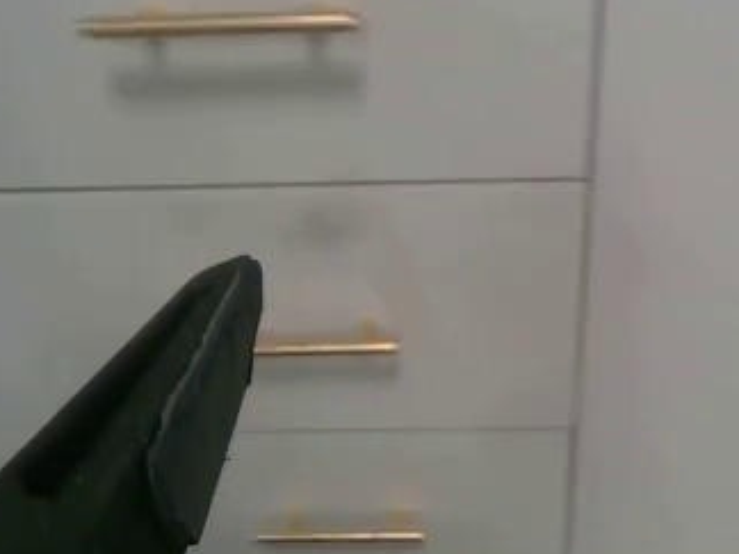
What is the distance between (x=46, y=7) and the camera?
449 mm

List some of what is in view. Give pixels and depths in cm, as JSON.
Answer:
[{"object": "drawers", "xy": [427, 261], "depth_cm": 51.7}]

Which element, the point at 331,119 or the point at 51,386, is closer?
the point at 331,119

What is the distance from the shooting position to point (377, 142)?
1.542ft

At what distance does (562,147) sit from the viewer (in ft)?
1.496

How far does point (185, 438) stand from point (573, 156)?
1.321 ft

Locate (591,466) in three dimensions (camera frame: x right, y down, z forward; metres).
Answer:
(0.194, 0.165, 0.626)

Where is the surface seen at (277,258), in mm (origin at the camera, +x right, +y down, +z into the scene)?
(-60, -12, 531)

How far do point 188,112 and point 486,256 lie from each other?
8.21 inches

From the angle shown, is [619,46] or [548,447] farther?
[548,447]

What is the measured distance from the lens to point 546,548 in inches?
28.07

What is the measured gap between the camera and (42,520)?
78mm

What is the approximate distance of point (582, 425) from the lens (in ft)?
1.957

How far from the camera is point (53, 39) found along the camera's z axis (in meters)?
0.461

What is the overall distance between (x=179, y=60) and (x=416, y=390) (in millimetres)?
293

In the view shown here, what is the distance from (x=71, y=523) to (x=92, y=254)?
50.0cm

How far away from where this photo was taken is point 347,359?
0.580 m
